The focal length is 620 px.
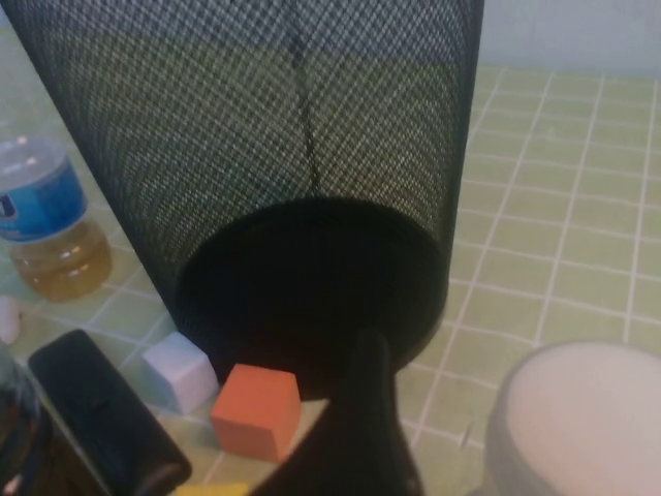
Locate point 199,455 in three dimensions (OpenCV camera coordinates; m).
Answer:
(-0.073, 0.109, 0.355)

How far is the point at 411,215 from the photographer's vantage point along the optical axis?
1.076 ft

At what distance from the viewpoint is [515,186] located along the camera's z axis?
1.700ft

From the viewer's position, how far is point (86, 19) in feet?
0.81

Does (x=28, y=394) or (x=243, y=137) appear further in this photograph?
(x=243, y=137)

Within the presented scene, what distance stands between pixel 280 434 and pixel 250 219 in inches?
4.59

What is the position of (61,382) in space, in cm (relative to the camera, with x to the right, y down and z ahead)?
(-16.1, 7.3, 38.2)

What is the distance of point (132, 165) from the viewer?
0.29 meters

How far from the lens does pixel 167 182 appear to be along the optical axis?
29.6cm

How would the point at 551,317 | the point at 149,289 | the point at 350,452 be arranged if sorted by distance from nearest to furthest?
the point at 350,452 → the point at 551,317 → the point at 149,289

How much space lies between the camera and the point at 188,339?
1.244 feet

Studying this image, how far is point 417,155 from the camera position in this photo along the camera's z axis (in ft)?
0.99

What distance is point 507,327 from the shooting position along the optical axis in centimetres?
40.4

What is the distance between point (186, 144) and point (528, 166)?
1.152ft

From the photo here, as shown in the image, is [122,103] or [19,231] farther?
[19,231]

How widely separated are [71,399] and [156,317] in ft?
0.30

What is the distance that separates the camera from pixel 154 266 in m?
0.35

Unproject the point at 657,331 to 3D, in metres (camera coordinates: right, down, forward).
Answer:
(0.202, 0.043, 0.389)

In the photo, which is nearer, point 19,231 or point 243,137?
point 243,137

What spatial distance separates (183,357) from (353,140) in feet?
0.56

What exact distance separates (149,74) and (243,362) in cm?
17.3

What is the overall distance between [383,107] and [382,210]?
6.0 cm

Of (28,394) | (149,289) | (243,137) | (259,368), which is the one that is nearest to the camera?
(28,394)
